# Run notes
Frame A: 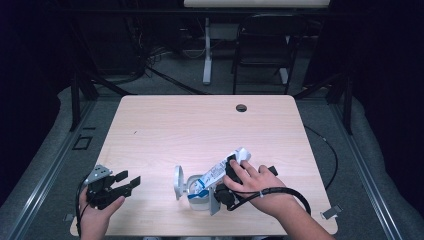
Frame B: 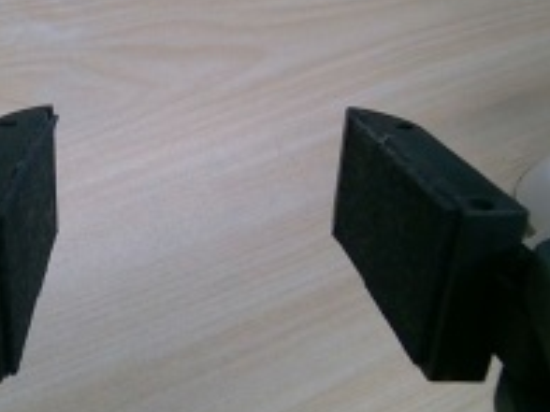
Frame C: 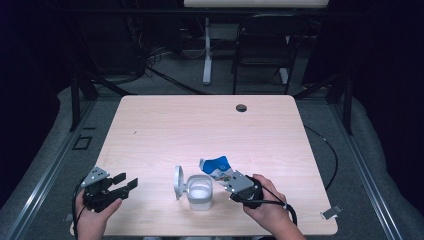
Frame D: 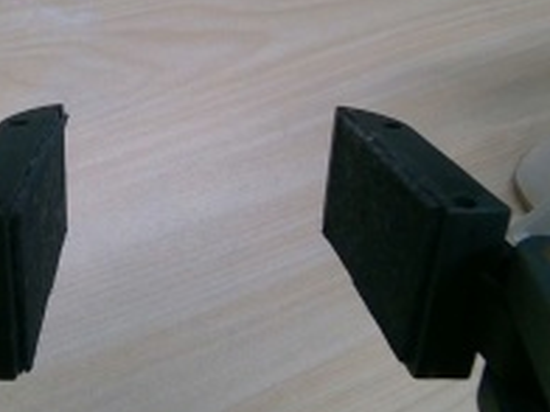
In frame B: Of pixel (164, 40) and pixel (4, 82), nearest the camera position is pixel (4, 82).
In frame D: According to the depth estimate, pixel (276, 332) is 20cm from the camera.
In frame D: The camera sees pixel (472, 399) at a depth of 21cm.
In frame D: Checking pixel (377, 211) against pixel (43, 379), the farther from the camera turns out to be pixel (43, 379).
